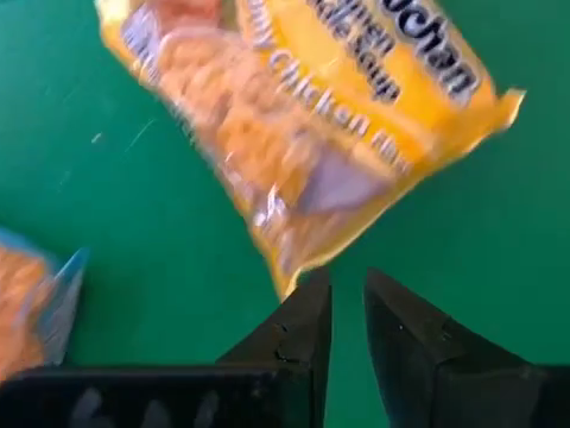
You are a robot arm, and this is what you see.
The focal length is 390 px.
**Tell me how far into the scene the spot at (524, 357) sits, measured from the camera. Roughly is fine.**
Approximately 7 inches

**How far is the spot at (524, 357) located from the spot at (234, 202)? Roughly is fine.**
Approximately 6 inches

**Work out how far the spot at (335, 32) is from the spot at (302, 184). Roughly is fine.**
Approximately 2 inches

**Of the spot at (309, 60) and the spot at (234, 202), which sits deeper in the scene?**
The spot at (234, 202)

